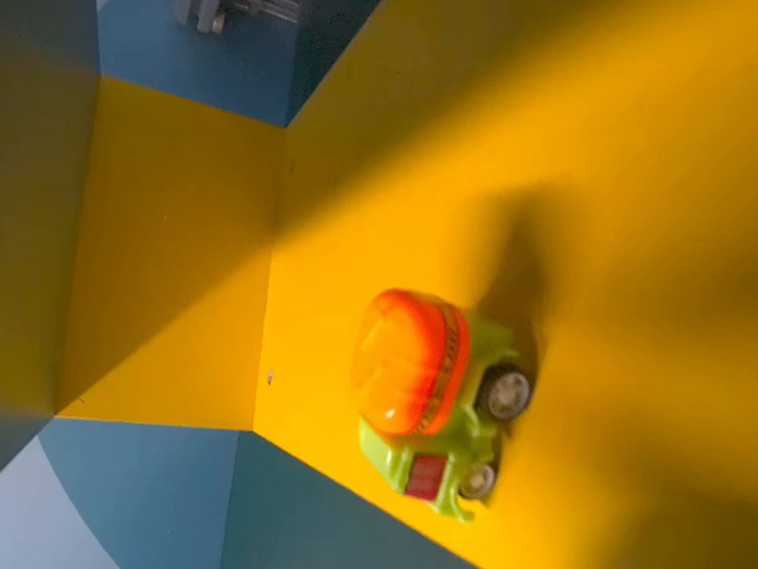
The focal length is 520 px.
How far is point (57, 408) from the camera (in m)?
0.312
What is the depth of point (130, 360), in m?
0.327
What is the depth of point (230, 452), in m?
0.484
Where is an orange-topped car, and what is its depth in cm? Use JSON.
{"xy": [439, 380], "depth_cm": 11.4}
